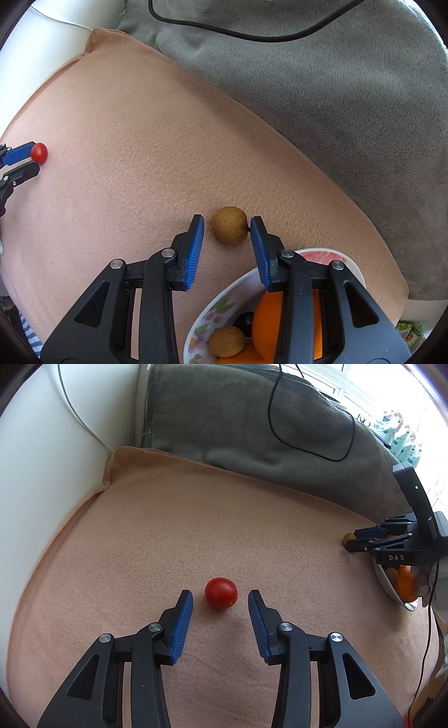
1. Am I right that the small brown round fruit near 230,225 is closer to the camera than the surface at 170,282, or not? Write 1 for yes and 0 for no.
0
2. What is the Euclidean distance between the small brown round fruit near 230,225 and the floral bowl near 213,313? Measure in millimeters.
around 65 millimeters
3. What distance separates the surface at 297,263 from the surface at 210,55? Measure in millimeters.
around 174 millimeters
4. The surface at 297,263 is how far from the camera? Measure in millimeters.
around 68 millimeters
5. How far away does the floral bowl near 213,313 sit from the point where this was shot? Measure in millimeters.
around 88 millimeters
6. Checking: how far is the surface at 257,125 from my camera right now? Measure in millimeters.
around 166 millimeters
